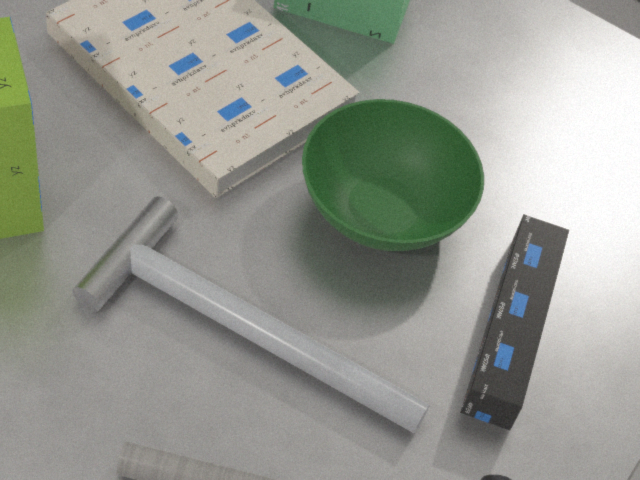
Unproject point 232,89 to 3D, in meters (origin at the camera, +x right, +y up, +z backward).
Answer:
(-0.078, 0.134, -1.109)

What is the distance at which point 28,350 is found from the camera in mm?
960

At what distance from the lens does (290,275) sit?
103.1 cm

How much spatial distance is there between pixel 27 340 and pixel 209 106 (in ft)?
0.879

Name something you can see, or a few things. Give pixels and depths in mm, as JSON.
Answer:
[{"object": "box", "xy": [515, 323], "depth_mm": 983}, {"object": "book", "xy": [204, 78], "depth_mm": 1113}]

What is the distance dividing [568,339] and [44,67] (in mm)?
526

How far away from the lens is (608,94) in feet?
3.939

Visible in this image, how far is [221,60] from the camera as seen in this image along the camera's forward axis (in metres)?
1.128

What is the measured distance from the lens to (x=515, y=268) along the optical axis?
3.329 feet

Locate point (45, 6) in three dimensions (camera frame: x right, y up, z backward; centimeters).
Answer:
(-26.0, 22.1, -117.8)

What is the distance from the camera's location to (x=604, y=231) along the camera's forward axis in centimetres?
109.9

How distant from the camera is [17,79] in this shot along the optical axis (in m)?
0.911

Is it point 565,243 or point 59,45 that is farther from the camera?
point 59,45

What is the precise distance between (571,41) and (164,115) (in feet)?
1.396

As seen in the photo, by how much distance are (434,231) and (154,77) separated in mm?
285

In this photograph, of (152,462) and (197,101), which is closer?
(152,462)

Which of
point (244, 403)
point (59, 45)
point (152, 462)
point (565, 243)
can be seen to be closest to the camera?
point (152, 462)

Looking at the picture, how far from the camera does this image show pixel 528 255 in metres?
1.024
